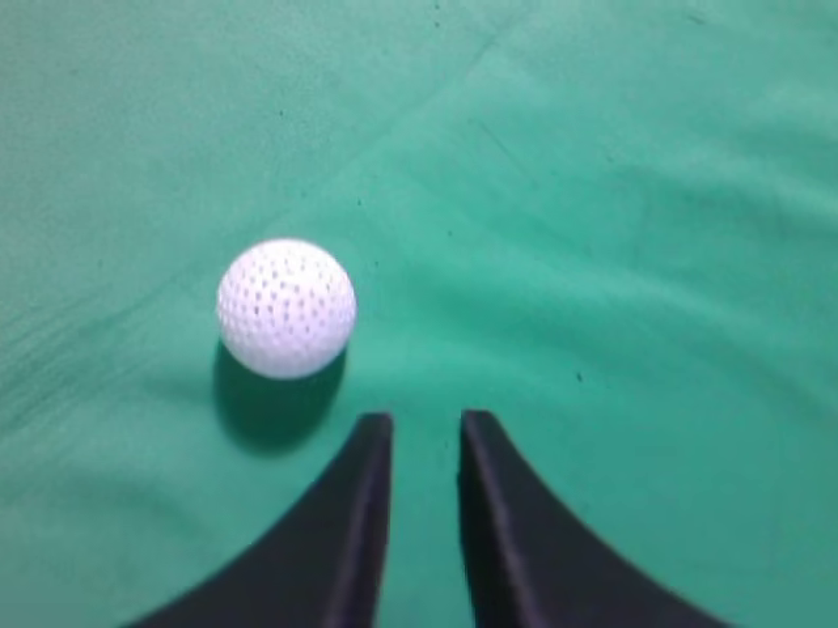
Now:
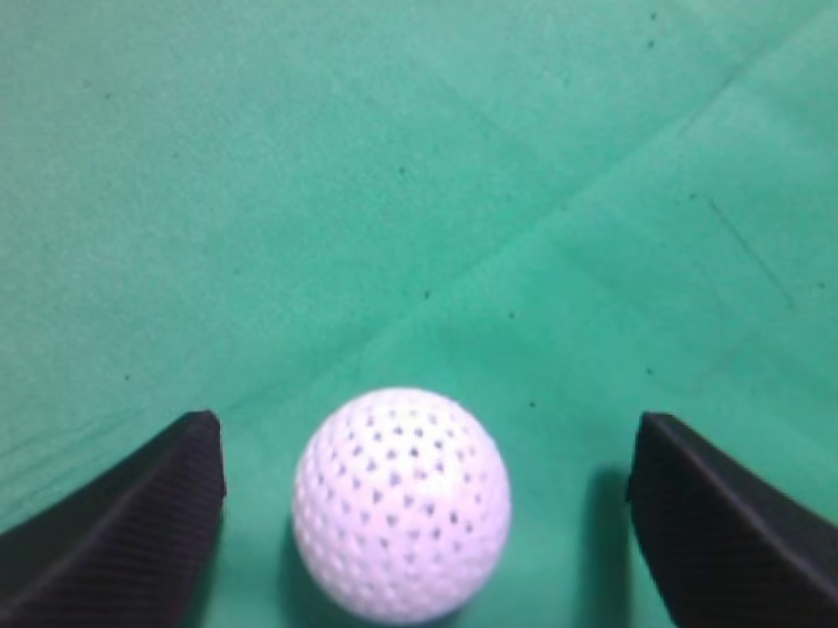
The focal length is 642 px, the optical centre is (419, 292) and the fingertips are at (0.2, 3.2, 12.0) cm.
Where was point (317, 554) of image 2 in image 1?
[231, 328]
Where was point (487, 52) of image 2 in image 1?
[332, 34]
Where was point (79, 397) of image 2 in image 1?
[66, 278]
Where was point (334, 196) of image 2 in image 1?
[236, 132]
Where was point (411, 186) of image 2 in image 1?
[288, 123]
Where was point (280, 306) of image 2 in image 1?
[204, 207]
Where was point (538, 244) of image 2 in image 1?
[375, 156]
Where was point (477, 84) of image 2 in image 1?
[327, 54]
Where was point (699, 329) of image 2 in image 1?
[479, 204]
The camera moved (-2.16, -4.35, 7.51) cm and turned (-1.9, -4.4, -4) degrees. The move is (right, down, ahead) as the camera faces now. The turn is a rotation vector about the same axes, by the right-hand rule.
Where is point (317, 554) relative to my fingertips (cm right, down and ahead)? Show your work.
In image 1: (231, 328)
Lens distortion: small
Without the rotation = (231, 328) rotated by (1.9, 4.4, 4) degrees = (282, 295)
Disparity in y = 295 - 554 = -259 px
Pixels from centre = 295 - 292 = 3 px
Depth = (focal length * move down - pixels from centre * move ahead) / disparity = (642 * (-4.35) - 3 * 7.51) / (-259) = (-2792.7 - 22.53) / (-259) = -2815.23 / (-259) = 10.9 cm
Right of the camera = (x - centre x) * depth / focal length = (317 - 419) * 10.9 / 642 = -1.7 cm
Down from the camera = (y - centre y) * depth / focal length = (554 - 292) * 10.9 / 642 = 4.4 cm
From the fingertips = (right, down, depth) - fingertips = (-1.7, 4.4, 10.9) - (0.2, 3.2, 12.0) = (-1.9, 1.2, -1.1) cm
Between the fingers? yes
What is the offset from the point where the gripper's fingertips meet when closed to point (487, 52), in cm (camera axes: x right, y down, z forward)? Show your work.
In image 1: (332, 34)
Lens distortion: small
Without the rotation = (332, 34) rotated by (1.9, 4.4, 4) degrees = (400, 7)
Disparity in x = 400 - 487 = -87 px
Pixels from centre = 400 - 419 = -19 px
Depth = (focal length * move right - pixels from centre * move ahead) / disparity = (642 * (-2.16) - (-19) * 7.51) / (-87) = (-1386.72 - (-142.69)) / (-87) = -1244.03 / (-87) = 14.3 cm
Right of the camera = (x - centre x) * depth / focal length = (487 - 419) * 14.3 / 642 = 1.5 cm
Down from the camera = (y - centre y) * depth / focal length = (52 - 292) * 14.3 / 642 = -5.3 cm
From the fingertips = (right, down, depth) - fingertips = (1.5, -5.3, 14.3) - (0.2, 3.2, 12.0) = (1.3, -8.5, 2.3) cm
Between the fingers? no
